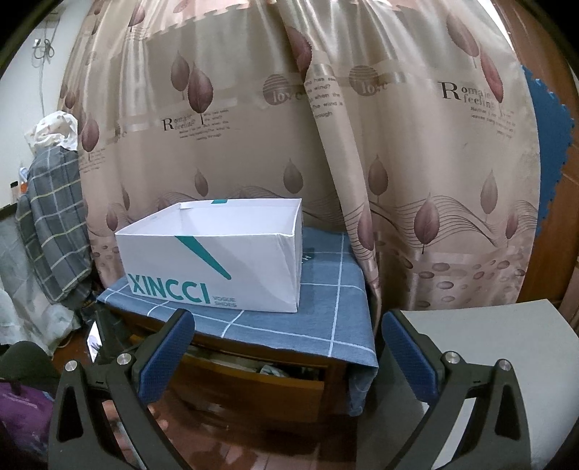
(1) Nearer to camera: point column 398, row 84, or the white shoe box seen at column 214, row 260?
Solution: The white shoe box seen at column 214, row 260
